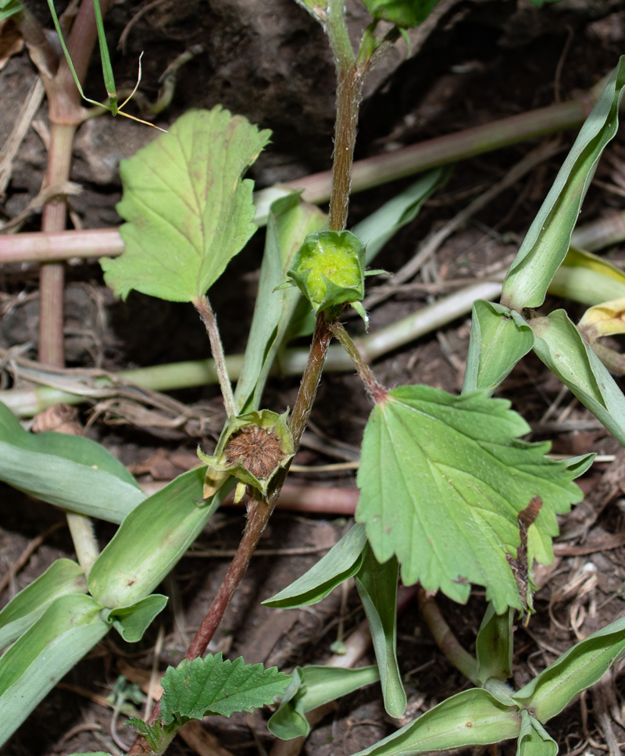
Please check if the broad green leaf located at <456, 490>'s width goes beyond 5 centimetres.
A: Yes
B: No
B: No
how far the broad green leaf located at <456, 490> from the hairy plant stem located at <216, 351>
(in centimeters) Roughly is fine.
4 centimetres
